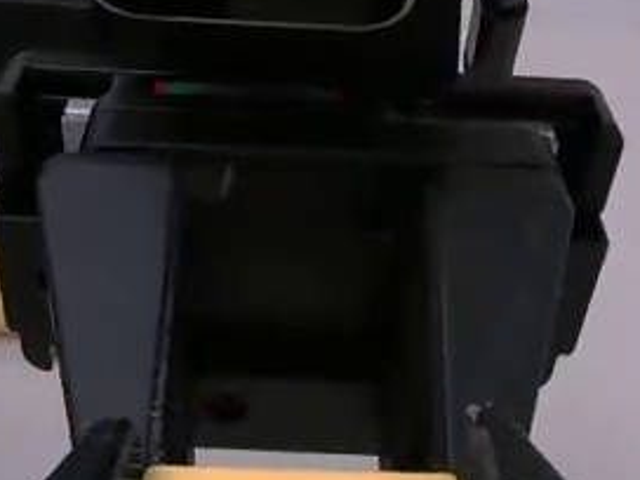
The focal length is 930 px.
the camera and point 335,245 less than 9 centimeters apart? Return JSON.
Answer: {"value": false}
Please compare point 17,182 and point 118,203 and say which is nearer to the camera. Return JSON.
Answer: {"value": "point 118,203"}
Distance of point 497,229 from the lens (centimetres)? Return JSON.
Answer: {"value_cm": 13.0}
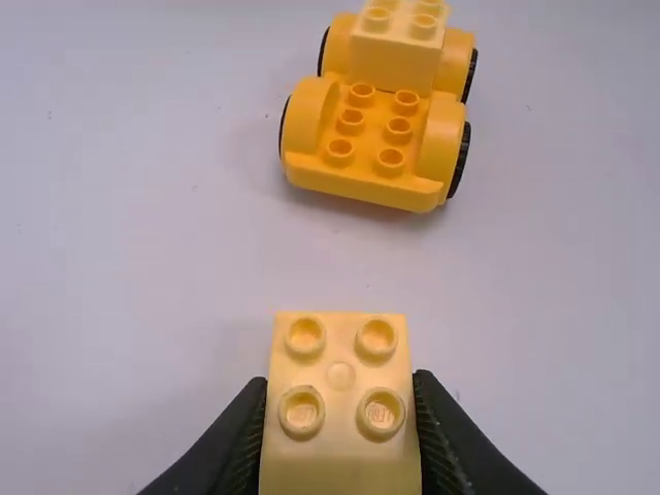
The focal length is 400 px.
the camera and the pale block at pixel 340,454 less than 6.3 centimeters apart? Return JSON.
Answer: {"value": false}
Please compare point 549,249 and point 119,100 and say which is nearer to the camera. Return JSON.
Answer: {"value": "point 549,249"}
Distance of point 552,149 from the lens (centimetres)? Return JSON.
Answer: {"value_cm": 17.0}
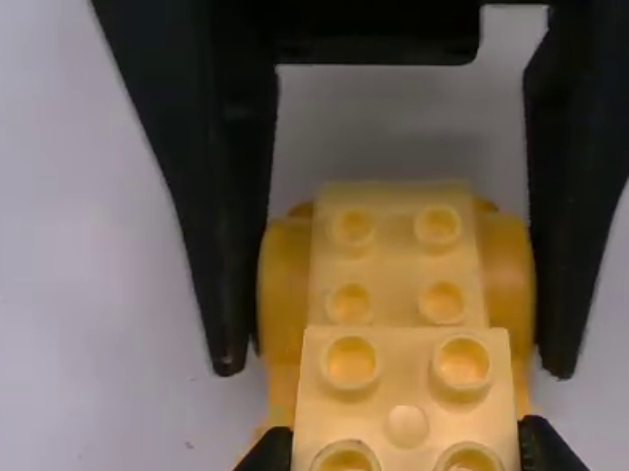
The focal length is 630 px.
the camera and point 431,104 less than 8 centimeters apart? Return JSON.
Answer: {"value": false}
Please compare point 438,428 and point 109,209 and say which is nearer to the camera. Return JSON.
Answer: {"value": "point 438,428"}
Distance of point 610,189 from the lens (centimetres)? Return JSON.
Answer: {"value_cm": 10.2}
